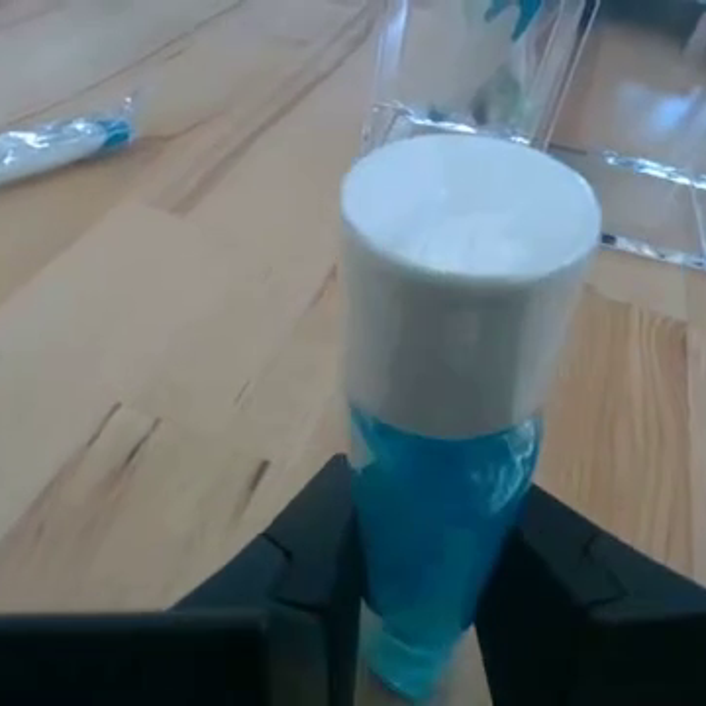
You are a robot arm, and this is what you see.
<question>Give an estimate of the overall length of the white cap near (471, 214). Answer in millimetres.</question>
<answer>Roughly 29 mm at its longest.</answer>
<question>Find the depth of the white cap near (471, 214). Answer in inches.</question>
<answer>Estimated at 2.1 in.</answer>
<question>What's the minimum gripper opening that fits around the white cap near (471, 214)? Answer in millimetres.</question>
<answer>I'd say 20 mm.</answer>
